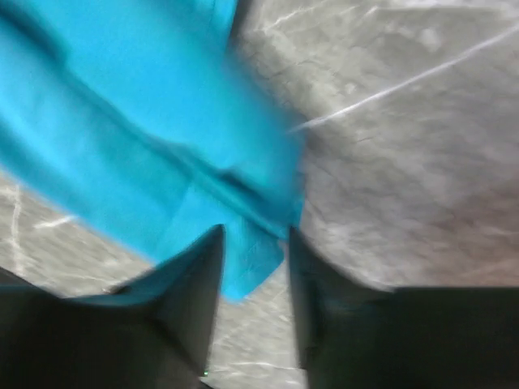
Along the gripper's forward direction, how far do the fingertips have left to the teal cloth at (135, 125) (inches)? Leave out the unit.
1.3
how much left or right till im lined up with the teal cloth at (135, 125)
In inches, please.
2.1 left
